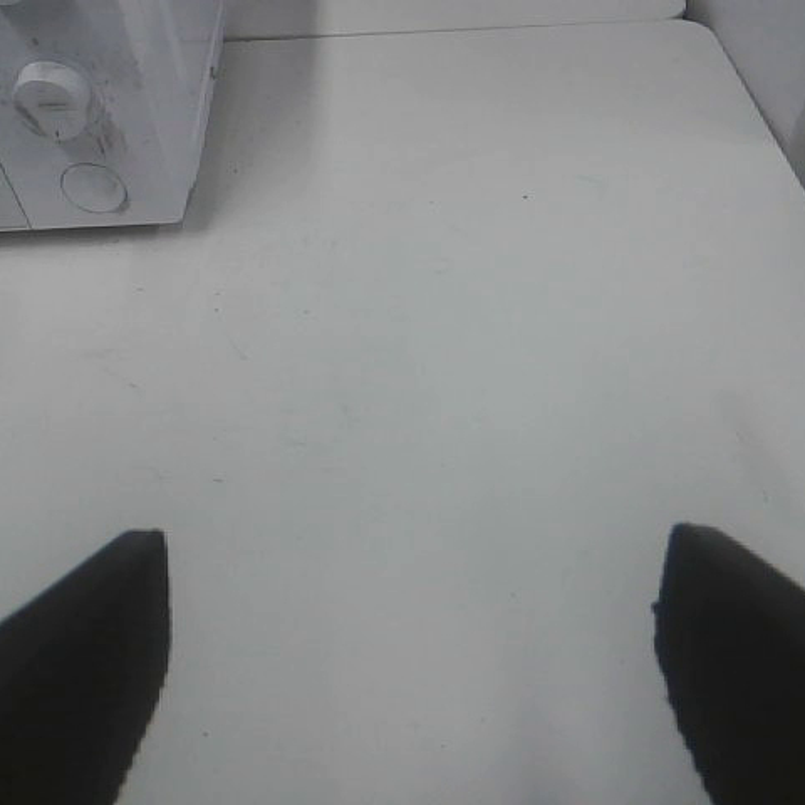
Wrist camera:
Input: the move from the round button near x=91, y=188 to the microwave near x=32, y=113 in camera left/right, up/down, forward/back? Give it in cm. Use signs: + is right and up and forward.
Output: [-0.8, 2.6, -5.8]
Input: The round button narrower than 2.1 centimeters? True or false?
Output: False.
